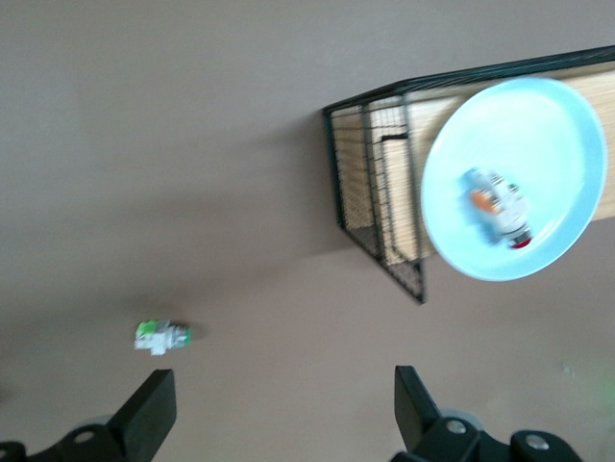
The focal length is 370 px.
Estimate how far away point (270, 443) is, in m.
0.586
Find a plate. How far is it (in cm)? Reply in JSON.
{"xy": [557, 135], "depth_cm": 34.5}
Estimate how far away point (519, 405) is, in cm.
65.4
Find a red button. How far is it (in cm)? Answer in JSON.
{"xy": [521, 244], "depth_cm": 33.9}
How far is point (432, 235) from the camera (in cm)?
33.2
